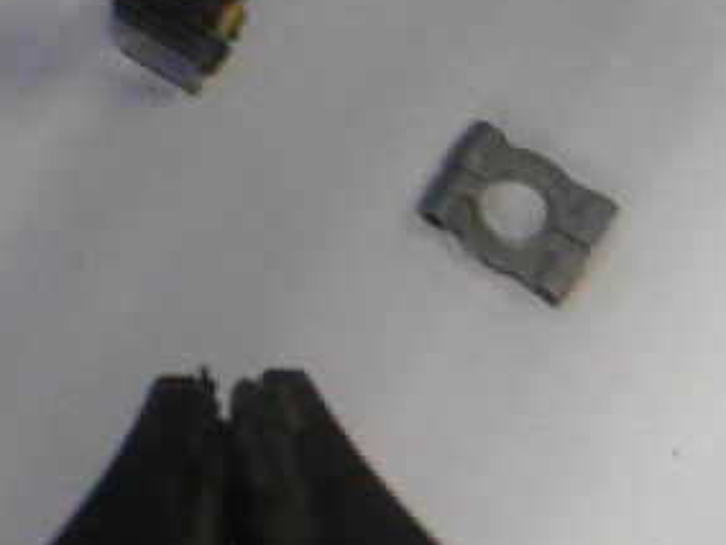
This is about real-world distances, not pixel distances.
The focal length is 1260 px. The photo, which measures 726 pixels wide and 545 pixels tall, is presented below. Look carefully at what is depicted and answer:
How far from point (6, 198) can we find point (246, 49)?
3.66 inches

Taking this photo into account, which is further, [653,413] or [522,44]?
[522,44]

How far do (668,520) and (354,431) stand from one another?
0.094m

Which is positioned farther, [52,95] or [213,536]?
[52,95]

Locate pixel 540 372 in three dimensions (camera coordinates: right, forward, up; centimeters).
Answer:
(5.3, 39.5, -3.0)

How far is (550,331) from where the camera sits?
399 mm

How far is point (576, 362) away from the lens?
1.303 ft

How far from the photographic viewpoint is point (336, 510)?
88 millimetres

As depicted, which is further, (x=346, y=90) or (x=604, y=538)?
(x=346, y=90)

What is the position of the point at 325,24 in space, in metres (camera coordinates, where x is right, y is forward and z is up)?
(-0.012, 0.419, 0.083)

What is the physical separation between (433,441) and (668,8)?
0.559 ft

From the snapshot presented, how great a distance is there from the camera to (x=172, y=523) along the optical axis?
0.282 feet

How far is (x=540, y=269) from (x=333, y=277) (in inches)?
2.48

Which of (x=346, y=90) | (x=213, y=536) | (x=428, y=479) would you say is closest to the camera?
(x=213, y=536)

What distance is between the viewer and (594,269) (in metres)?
0.406

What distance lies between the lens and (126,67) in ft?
1.328

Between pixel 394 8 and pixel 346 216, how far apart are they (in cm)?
7.7

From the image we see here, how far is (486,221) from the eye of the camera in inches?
15.66

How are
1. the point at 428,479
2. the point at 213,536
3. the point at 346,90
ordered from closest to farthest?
the point at 213,536 < the point at 428,479 < the point at 346,90

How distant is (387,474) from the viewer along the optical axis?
1.249 feet

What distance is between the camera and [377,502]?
90mm

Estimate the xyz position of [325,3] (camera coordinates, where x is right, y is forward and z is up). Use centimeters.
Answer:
(-1.2, 42.2, 9.1)

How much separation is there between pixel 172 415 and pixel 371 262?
29.6cm
